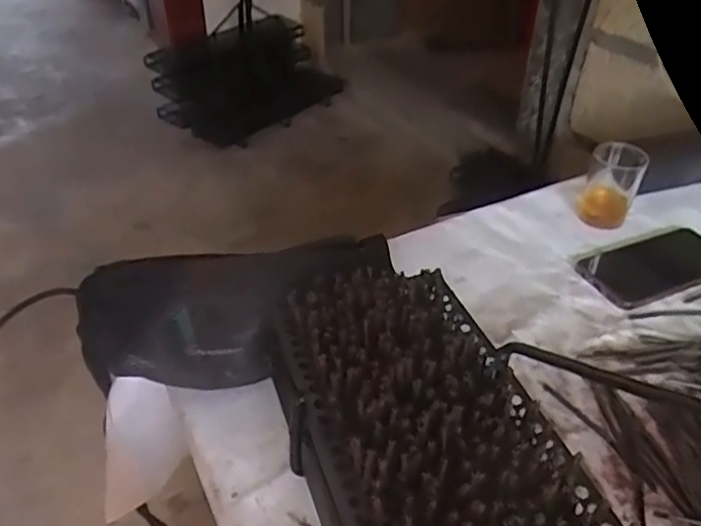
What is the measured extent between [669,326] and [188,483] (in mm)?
847

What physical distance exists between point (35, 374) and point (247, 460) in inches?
41.97

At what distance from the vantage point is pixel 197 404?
0.49 m

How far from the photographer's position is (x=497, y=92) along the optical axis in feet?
6.00

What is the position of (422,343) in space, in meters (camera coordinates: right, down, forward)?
(0.047, 0.052, 0.403)

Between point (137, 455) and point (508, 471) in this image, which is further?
point (137, 455)

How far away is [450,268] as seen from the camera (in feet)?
2.14

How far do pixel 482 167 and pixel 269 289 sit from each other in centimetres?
122.3

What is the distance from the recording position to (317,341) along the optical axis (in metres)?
0.40

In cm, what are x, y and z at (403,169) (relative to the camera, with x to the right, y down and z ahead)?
(15.4, -27.5, 182.5)

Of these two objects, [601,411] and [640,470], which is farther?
[601,411]

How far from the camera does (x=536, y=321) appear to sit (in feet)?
1.91

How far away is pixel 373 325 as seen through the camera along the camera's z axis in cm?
41.2

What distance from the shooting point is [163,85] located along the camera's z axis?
7.385 feet

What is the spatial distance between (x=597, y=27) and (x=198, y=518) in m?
1.34

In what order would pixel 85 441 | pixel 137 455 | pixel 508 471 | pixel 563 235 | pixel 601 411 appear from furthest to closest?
1. pixel 85 441
2. pixel 563 235
3. pixel 137 455
4. pixel 601 411
5. pixel 508 471

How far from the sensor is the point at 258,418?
0.48 m

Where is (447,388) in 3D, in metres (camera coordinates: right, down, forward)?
(0.058, 0.075, 0.372)

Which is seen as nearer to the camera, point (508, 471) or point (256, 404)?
point (508, 471)

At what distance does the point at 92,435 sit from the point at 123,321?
735 mm

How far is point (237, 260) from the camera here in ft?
1.75

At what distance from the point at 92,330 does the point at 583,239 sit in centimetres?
52.6

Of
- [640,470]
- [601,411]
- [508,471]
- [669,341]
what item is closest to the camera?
[508,471]
